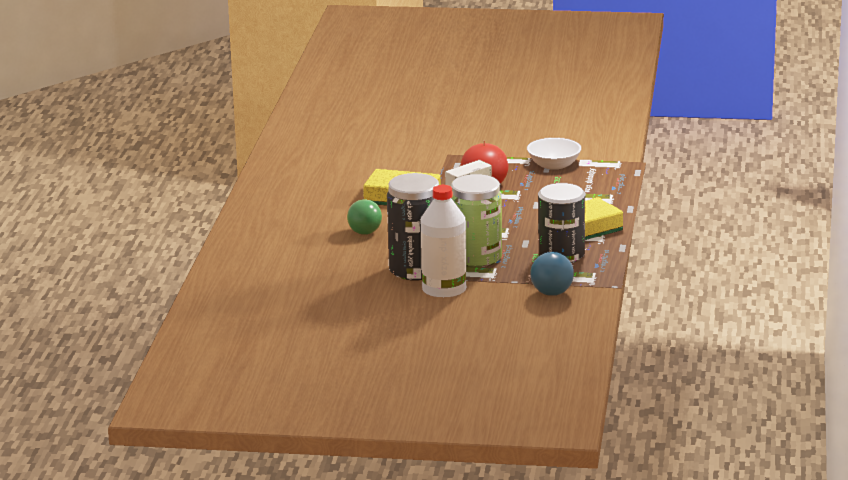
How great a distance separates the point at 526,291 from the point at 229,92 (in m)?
3.05

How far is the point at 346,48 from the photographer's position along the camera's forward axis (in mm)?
4924

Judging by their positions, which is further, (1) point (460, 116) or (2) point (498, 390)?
(1) point (460, 116)

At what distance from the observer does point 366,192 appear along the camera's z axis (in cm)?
421.7

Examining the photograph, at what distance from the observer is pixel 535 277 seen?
3862mm

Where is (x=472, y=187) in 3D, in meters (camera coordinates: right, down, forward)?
(0.076, -0.082, 3.950)

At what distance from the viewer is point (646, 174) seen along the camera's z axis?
6.26 metres

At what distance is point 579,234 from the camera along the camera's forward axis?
3980mm

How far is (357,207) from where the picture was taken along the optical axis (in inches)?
160.87

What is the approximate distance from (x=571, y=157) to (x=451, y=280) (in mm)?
526

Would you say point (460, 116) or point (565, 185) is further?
point (460, 116)

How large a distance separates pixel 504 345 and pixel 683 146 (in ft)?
9.07

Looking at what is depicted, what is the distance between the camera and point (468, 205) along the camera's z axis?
12.922ft

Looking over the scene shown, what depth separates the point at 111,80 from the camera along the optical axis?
694.1 centimetres

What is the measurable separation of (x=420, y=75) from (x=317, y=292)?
96.0 centimetres

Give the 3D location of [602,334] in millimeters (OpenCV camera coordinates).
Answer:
(265, 140, 3764)

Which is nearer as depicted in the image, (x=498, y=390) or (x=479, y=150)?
(x=498, y=390)
